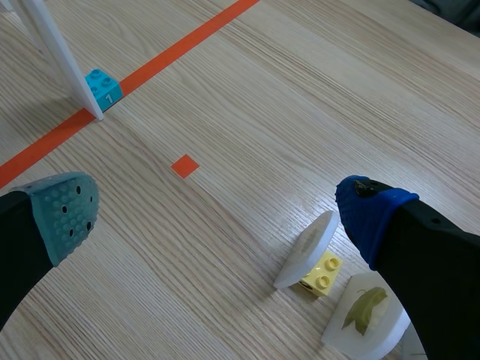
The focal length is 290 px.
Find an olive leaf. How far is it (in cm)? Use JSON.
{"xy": [361, 311], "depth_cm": 19.9}
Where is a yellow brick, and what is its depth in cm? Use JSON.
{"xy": [319, 280], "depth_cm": 22.5}
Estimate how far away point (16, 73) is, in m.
0.314
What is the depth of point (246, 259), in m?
0.251
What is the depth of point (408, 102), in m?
0.333
